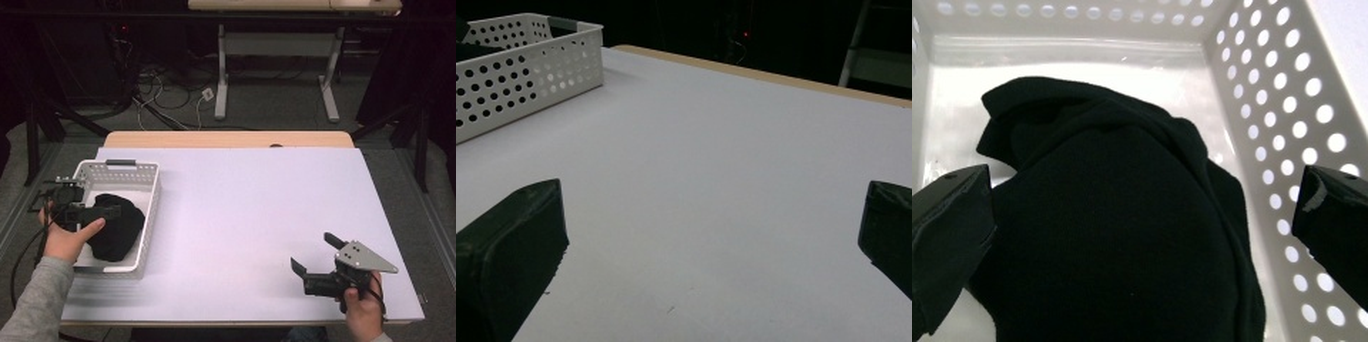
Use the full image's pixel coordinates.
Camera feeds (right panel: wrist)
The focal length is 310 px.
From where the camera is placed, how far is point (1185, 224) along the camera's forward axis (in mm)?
118

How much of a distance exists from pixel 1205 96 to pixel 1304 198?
0.147 m

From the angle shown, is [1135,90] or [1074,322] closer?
[1074,322]

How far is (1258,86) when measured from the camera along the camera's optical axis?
18.7 centimetres

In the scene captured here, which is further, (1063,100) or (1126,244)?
(1063,100)

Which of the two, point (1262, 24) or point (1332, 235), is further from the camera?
point (1262, 24)

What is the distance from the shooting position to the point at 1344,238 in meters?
0.078

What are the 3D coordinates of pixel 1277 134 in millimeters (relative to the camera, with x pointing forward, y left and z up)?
(176, -76, 20)

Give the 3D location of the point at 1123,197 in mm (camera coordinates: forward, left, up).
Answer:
(118, 6, -10)

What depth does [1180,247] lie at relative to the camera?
115mm

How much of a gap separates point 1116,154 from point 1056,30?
0.409ft

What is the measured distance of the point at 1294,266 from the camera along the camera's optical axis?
0.554ft

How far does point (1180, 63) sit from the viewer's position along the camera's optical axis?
0.228 meters

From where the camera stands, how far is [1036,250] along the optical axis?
106 millimetres

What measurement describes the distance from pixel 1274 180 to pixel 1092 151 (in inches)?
4.39

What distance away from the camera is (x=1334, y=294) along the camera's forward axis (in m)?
0.148

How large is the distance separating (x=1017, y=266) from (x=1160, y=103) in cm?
15.0
